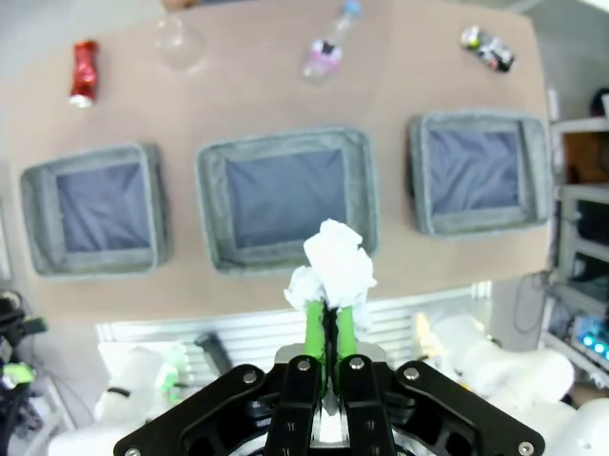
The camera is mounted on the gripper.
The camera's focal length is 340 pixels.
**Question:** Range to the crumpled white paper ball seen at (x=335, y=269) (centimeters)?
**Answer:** 13.5 cm.

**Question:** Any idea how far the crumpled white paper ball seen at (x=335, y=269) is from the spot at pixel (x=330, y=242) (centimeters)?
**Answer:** 1.2 cm.

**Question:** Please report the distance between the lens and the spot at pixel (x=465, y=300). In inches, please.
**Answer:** 33.3 in.

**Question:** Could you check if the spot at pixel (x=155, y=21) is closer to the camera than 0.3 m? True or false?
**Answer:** False.

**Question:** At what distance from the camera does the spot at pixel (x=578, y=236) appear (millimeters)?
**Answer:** 1452 mm.

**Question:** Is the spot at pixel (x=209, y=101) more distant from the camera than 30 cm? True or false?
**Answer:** True.

